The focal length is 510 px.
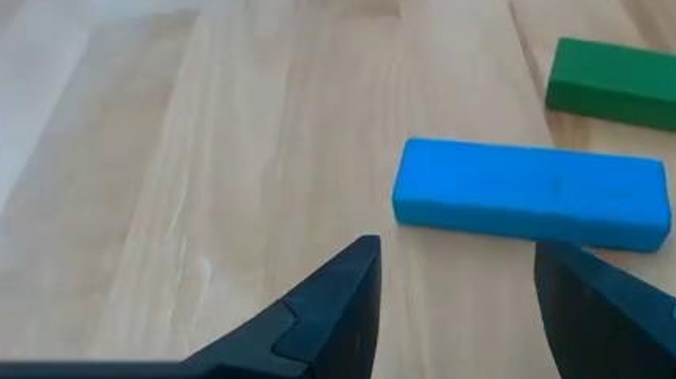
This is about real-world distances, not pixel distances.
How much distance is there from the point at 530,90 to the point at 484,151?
4.8cm

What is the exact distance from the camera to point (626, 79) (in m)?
0.16

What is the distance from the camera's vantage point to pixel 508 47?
0.643 ft

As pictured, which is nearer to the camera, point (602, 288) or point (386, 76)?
point (602, 288)

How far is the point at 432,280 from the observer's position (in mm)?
142

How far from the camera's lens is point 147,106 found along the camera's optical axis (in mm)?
210

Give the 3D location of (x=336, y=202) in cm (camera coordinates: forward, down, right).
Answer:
(16.5, 0.4, 0.0)

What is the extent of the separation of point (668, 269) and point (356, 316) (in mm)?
100

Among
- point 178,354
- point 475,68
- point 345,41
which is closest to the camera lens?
point 178,354

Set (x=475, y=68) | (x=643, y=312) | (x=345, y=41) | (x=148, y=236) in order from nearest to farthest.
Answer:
(x=643, y=312)
(x=148, y=236)
(x=475, y=68)
(x=345, y=41)

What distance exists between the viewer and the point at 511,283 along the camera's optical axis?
0.14m

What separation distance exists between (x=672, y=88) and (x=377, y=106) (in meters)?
0.10

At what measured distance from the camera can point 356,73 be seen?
202 millimetres

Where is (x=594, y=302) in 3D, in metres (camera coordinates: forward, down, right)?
(0.073, 0.017, 0.039)

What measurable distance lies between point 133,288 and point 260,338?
10.6 cm

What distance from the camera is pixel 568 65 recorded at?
16.5cm

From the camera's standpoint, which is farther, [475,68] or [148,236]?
[475,68]

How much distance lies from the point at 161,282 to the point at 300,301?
0.10m

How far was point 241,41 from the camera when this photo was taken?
227 millimetres

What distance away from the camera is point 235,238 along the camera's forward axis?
0.16m

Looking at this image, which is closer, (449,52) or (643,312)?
(643,312)

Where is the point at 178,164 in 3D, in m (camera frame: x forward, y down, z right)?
(0.188, -0.009, -0.055)

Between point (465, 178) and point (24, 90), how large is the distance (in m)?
0.19
